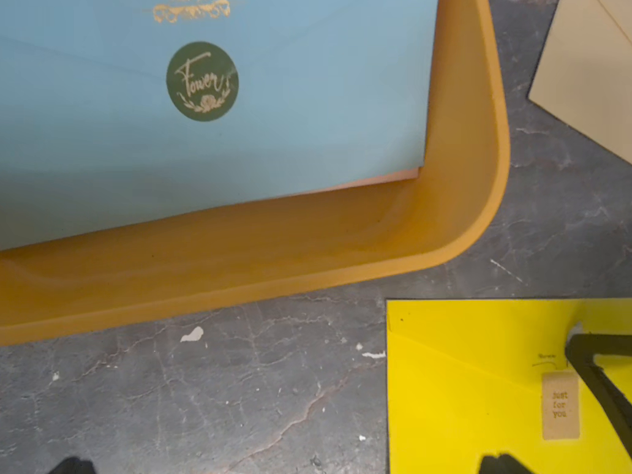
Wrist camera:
Operator: After giving the photo a quarter turn to the right, is the gripper below or above the light blue envelope?
Robot: below
Operator: From the point of view of a person staring straight into this camera, is the storage box seen at (201, 261) toward their left or right?
Robot: right
